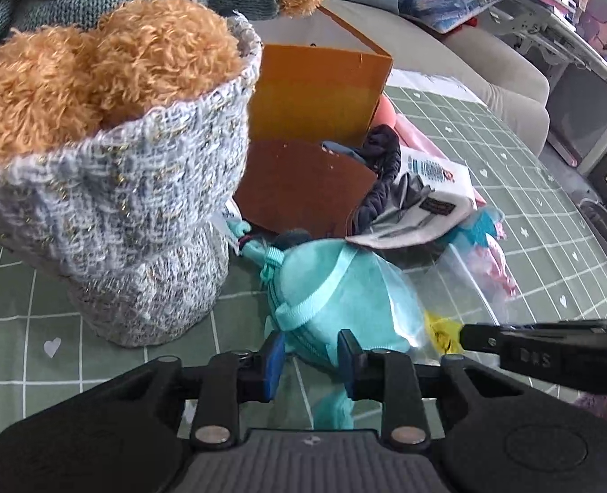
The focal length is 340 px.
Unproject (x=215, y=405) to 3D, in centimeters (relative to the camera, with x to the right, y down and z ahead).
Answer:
(-2.0, 3.5, 6.7)

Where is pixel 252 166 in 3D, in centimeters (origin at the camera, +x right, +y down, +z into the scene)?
(-3.9, -6.2, 25.0)

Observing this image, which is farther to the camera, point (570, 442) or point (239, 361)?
point (239, 361)

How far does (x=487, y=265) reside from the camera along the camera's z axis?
244 millimetres

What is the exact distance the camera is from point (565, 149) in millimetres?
1527

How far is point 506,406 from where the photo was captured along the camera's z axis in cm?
5.8

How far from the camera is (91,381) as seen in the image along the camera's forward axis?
0.162 m

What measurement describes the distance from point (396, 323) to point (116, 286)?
0.508ft

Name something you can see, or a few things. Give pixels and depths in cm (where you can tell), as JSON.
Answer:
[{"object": "beige sofa", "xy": [467, 63]}, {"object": "teal plush pouch", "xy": [346, 300], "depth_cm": 19.4}]

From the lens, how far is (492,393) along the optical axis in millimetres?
72

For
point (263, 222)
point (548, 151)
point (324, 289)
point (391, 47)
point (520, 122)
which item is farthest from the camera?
point (548, 151)

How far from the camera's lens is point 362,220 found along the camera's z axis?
257mm

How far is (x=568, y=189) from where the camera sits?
1.312 m

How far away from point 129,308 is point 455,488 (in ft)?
0.516

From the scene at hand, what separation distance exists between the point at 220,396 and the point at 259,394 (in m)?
0.018

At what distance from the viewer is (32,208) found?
0.062 meters

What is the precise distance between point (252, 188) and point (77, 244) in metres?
0.171

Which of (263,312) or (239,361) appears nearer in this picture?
(239,361)
